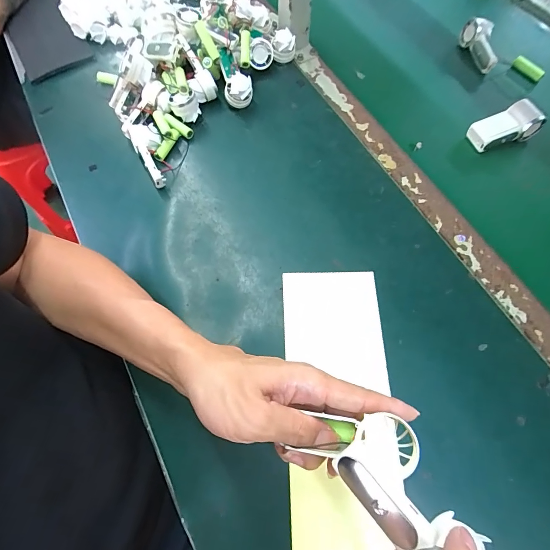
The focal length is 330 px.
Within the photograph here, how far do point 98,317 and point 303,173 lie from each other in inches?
12.55

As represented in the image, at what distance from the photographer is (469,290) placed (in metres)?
0.388

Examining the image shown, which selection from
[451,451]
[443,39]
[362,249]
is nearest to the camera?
[451,451]

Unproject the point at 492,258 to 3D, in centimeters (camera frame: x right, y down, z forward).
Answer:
(26.6, -2.0, 40.1)

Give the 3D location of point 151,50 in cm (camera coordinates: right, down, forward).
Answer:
(-18.8, -34.2, 49.9)

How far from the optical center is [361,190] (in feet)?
1.436

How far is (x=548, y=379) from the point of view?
348mm

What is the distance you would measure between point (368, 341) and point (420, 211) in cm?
19.1

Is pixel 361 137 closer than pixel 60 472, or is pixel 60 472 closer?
pixel 60 472

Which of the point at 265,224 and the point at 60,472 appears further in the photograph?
the point at 265,224

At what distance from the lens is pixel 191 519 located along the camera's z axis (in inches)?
12.22

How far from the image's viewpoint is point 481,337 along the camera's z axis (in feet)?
1.192

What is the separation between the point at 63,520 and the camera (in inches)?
11.00

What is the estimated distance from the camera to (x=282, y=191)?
1.490 feet

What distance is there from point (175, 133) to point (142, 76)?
0.092 meters

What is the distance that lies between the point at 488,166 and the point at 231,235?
1.243ft

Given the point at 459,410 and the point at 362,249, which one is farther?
the point at 362,249

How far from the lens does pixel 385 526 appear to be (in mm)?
174

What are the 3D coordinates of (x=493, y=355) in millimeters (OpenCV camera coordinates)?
(237, 87, 356)

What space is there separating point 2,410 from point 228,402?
0.183 m

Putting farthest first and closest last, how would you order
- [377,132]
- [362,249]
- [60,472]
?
[377,132]
[362,249]
[60,472]

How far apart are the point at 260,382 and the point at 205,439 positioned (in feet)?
0.504

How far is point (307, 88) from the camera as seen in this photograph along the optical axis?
0.539 metres
